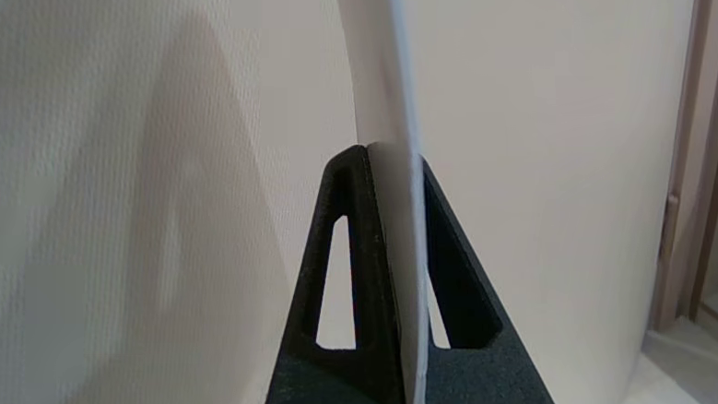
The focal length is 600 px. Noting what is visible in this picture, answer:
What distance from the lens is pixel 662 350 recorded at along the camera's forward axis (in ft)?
3.59

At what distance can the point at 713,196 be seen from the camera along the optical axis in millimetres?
943

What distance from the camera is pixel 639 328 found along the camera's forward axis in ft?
3.35

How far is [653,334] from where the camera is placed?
111.3cm

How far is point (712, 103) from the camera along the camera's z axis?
2.747ft

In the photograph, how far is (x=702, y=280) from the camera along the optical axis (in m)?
1.05

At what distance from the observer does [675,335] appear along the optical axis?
3.644 ft
